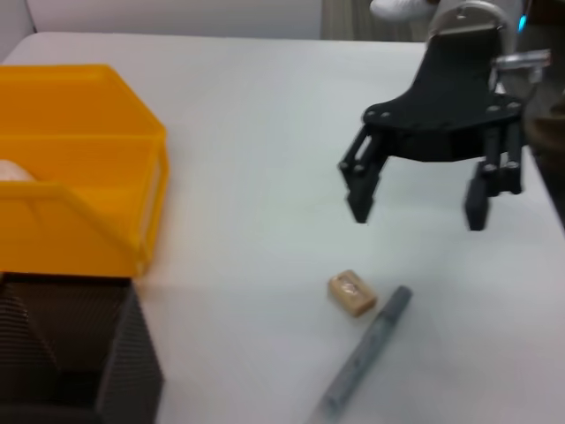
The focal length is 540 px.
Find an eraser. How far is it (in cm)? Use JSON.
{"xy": [352, 294], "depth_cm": 40.1}
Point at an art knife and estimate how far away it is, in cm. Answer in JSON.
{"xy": [362, 354], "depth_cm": 36.5}
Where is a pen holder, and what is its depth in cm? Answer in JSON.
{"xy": [71, 354], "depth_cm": 34.7}
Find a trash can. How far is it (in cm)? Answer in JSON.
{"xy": [80, 177], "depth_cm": 48.6}
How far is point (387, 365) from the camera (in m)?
0.371
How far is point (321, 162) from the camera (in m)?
0.529
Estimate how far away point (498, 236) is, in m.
0.458
